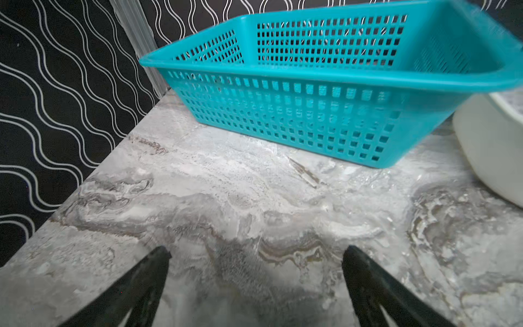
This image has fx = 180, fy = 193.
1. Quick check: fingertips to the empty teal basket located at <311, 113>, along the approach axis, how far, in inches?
4.6 inches or so.
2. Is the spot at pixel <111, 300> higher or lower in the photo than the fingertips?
In the photo, the spot at pixel <111, 300> appears lower than the fingertips.
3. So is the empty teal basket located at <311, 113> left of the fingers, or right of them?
It's right for the empty teal basket located at <311, 113>.
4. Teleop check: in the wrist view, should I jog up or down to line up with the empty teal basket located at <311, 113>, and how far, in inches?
A correction of 1.6 inches up.
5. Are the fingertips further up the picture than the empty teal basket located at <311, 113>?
No.
